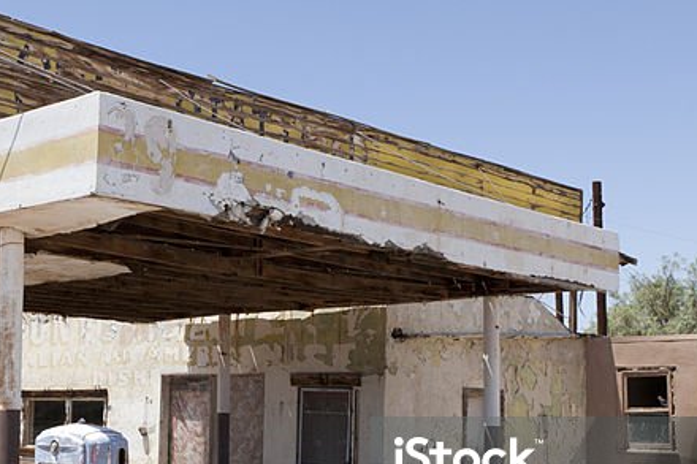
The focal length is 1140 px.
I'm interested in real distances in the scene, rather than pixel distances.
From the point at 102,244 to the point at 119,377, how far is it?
956 centimetres

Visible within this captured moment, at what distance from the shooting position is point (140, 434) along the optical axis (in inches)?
721

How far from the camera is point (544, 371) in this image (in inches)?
737

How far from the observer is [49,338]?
788 inches

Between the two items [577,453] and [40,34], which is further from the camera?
[577,453]

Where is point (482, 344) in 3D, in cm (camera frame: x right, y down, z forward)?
(198, 170, 1738)

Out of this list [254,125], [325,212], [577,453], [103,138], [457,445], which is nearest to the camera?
[103,138]

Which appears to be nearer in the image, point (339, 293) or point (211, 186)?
point (211, 186)

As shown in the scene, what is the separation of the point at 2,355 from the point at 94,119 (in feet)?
6.64

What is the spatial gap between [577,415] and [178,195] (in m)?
13.1

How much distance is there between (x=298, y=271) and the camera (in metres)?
11.9

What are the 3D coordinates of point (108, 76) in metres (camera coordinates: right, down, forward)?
(-2.29, -1.48, 10.80)

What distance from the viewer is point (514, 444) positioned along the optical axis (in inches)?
706

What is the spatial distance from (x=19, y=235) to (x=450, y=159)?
27.6 ft

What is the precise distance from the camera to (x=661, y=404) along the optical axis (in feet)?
63.4

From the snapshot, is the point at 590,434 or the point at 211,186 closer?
the point at 211,186

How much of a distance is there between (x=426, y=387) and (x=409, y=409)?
0.51 meters

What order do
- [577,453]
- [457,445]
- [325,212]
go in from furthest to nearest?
[577,453], [457,445], [325,212]

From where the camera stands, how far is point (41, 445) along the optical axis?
23.9ft

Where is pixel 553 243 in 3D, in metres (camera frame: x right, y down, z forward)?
(2.07, 0.13, 11.98)

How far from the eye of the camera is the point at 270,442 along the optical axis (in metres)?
16.5

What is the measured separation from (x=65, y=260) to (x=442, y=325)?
691 cm

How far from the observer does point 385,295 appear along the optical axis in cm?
1394
